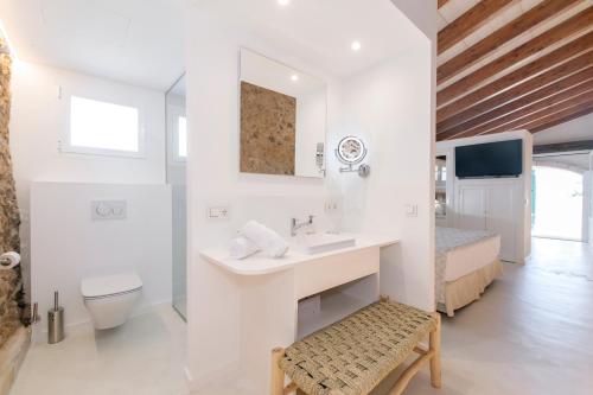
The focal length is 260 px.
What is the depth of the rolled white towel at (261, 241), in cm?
141.1
